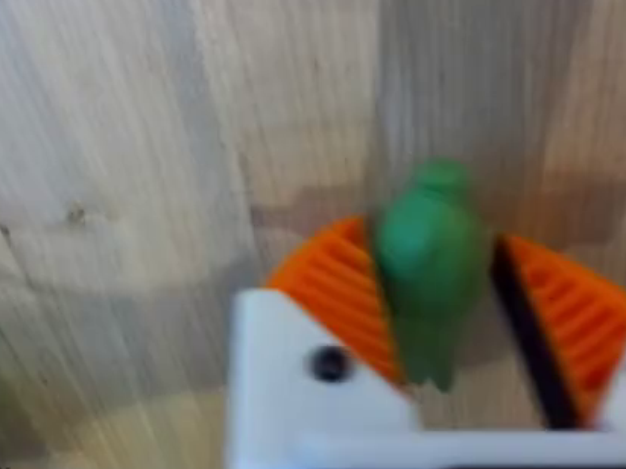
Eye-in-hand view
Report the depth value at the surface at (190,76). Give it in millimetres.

Roughly 166 millimetres from the viewpoint.

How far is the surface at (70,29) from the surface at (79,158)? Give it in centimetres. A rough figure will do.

It comes to 4 centimetres.

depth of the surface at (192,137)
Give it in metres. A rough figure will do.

That's 0.18 metres.

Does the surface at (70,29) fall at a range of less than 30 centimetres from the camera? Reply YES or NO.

YES.

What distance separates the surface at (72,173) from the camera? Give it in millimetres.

The camera is 182 millimetres from the surface at (72,173).

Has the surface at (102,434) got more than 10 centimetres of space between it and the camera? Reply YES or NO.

YES.

